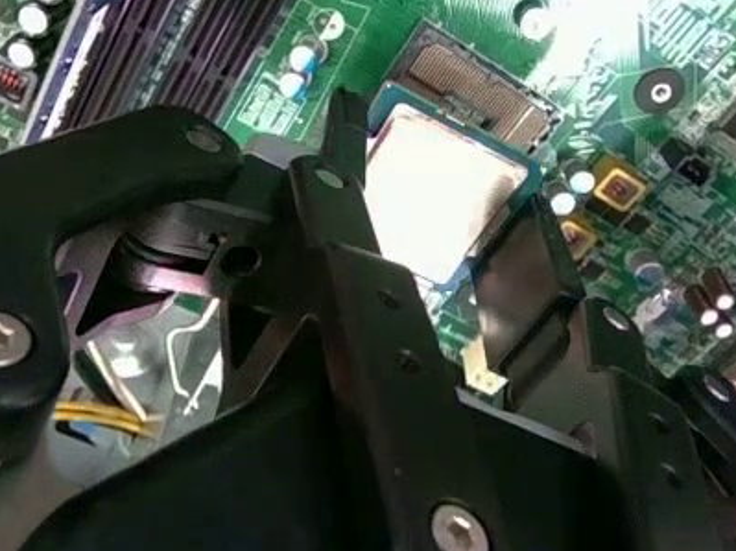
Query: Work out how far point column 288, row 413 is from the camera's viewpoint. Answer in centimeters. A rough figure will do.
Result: 8 centimeters
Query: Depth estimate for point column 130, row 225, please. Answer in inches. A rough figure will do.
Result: 4 inches
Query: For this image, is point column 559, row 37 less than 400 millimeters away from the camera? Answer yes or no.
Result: yes
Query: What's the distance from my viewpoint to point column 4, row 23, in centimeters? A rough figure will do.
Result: 16 centimeters
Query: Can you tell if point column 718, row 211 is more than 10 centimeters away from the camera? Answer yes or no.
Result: yes
